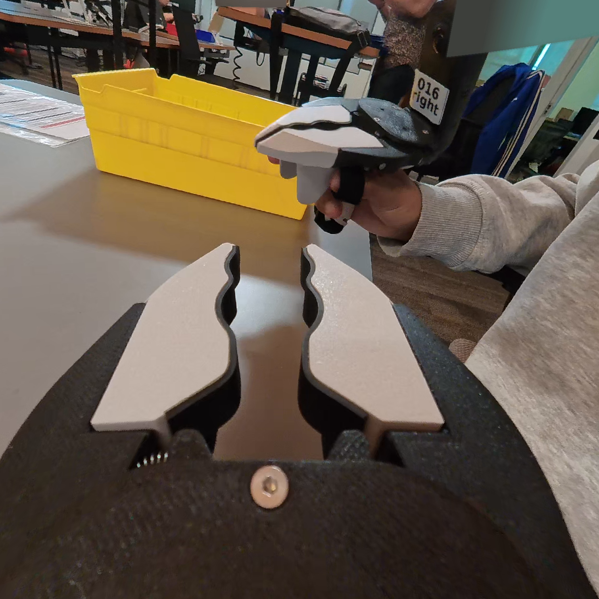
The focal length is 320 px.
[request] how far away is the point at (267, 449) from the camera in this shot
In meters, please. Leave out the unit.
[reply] 0.182
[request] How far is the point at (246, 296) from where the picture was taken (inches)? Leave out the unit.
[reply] 10.7
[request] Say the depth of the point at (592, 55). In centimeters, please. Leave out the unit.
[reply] 357.2
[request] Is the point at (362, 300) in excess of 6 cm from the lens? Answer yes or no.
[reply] yes
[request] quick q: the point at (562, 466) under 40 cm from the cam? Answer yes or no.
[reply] yes
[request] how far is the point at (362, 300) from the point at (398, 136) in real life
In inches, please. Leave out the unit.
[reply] 7.7
